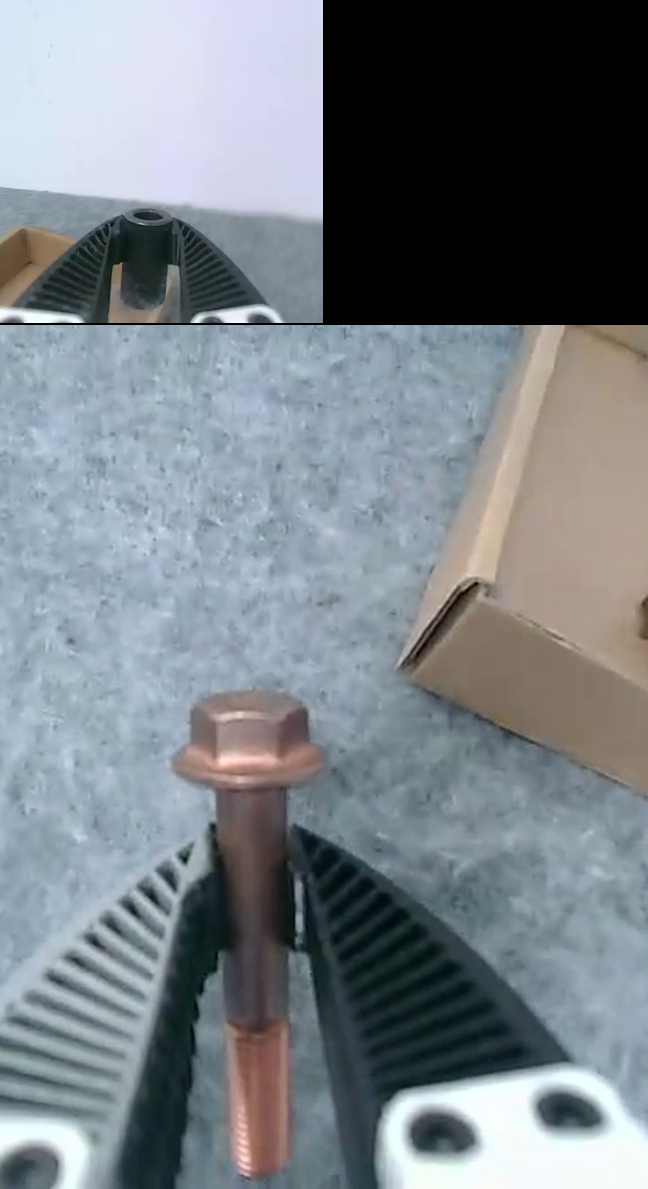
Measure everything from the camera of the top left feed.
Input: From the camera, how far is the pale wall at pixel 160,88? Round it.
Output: 37 cm
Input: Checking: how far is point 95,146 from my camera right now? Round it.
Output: 42 cm
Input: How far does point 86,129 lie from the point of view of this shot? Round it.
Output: 41 cm
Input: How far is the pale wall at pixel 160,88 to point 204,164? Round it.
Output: 12 cm
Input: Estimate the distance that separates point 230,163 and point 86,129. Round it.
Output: 20 cm
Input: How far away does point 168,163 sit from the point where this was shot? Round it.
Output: 42 cm
